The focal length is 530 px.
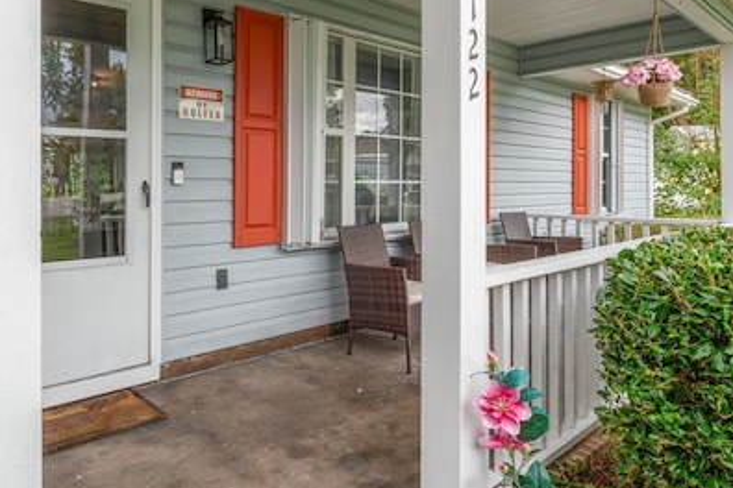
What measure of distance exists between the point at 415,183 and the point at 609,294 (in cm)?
274

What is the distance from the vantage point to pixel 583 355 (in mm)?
2654

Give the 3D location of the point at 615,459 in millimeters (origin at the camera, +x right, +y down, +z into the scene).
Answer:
(913, 796, 2257)

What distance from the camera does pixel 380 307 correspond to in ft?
11.1

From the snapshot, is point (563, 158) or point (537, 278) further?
point (563, 158)

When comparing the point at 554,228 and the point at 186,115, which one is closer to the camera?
the point at 186,115

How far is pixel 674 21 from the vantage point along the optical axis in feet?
15.8

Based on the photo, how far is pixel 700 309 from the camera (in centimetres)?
178

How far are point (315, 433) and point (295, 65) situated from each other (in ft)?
7.30

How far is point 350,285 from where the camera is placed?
11.5ft

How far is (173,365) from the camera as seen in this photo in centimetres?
299

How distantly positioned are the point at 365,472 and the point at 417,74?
133 inches

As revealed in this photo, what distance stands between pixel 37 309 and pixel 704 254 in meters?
2.09

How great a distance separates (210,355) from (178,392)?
15.2 inches

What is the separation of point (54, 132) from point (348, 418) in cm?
201

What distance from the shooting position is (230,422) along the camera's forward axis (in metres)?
2.52

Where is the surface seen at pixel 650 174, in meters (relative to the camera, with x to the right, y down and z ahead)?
(4.37, -1.14, 8.97)

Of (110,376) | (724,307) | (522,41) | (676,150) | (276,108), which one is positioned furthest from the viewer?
(676,150)

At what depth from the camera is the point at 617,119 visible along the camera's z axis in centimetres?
795

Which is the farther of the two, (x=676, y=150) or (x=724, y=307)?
(x=676, y=150)

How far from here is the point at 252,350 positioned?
341cm

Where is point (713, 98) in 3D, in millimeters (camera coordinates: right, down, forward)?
(6254, -2720, 10482)

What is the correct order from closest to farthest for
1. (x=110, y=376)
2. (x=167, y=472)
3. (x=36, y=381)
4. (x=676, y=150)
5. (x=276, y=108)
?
(x=36, y=381), (x=167, y=472), (x=110, y=376), (x=276, y=108), (x=676, y=150)
